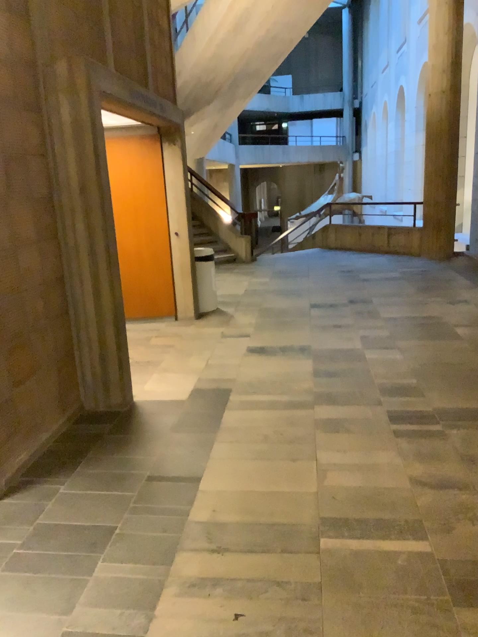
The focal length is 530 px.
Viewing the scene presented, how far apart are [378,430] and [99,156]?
94.1 inches

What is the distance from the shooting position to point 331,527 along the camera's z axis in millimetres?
2316

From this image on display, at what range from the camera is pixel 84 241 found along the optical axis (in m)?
3.41

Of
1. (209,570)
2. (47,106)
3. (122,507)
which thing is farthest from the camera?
(47,106)

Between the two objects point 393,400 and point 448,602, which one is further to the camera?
point 393,400

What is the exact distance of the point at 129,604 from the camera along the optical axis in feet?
6.46

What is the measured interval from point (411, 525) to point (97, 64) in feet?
10.6

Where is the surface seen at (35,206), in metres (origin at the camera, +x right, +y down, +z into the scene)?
(-1.19, -0.61, 3.11)

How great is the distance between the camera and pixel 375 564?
208 centimetres

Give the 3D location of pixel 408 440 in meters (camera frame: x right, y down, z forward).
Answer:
(0.97, 0.73, 3.03)

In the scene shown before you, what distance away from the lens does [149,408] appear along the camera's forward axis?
3670 mm

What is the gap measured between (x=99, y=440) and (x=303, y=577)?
163 cm

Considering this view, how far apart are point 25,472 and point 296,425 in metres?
1.58

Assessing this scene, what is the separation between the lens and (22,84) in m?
3.03

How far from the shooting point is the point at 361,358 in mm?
4445

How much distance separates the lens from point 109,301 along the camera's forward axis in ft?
11.7

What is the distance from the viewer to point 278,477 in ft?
9.00

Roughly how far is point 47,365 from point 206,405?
1081 millimetres

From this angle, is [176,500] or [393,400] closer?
[176,500]

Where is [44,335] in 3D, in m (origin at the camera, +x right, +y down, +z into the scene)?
(-1.17, 0.15, 3.24)

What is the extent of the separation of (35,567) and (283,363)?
2617mm

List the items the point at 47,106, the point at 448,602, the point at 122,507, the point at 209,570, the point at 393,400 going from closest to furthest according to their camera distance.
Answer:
the point at 448,602 → the point at 209,570 → the point at 122,507 → the point at 47,106 → the point at 393,400

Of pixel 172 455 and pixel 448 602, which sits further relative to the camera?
pixel 172 455
